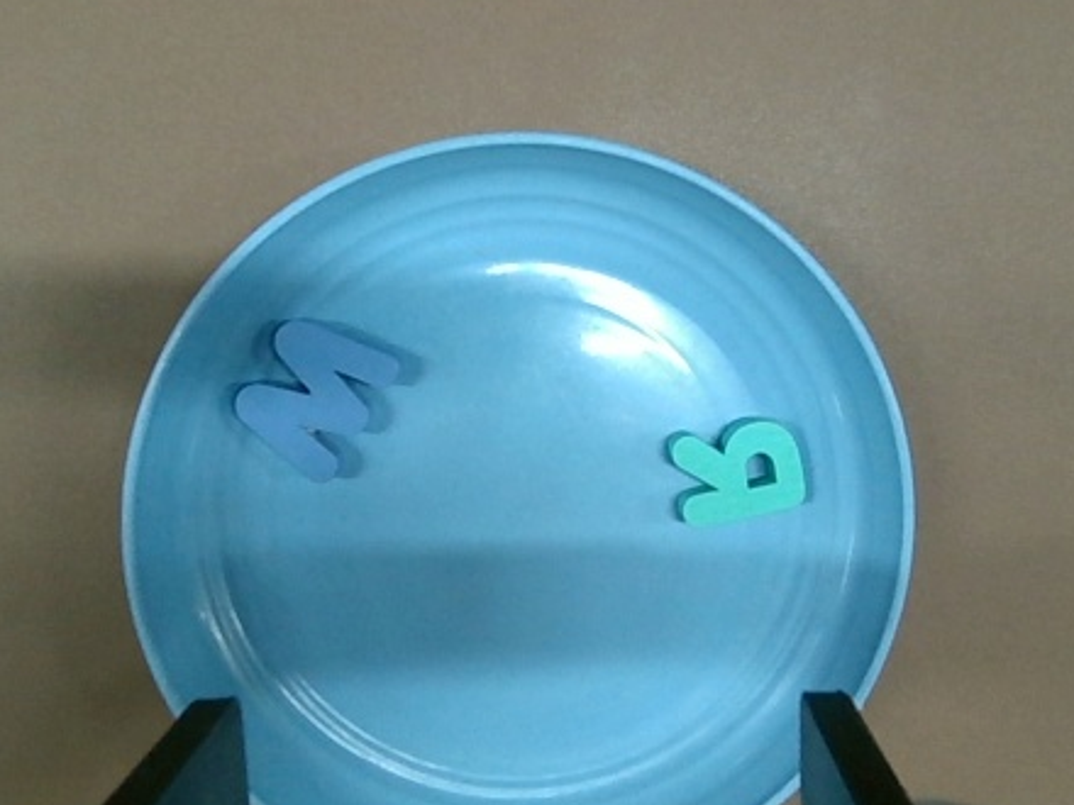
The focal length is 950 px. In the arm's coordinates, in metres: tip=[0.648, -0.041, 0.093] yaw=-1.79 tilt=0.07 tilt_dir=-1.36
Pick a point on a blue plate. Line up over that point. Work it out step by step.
Blue plate: at (518, 474)
Going straight down, the gripper lands at: (521, 552)
Offset right in the picture ~ -0.001 m
Offset up in the picture ~ 0.022 m
Picture right, in the arm's axes = (cos(yaw), sin(yaw)) = (cos(-1.79), sin(-1.79)) = (-0.217, -0.976)
Picture up, in the arm's axes = (-sin(yaw), cos(yaw)) = (0.976, -0.217)
Move = offset right * picture right + offset up * picture up = -0.001 * (-0.217, -0.976) + 0.022 * (0.976, -0.217) = (0.022, -0.004) m
Target = tip + move = (0.648, -0.041) + (0.022, -0.004) = (0.670, -0.045) m
Distance to move = sqrt(0.022**2 + (-0.004)**2) = 0.022 m
Already lined up (within 0.02 m)? 0.022 >= 0.02, so no
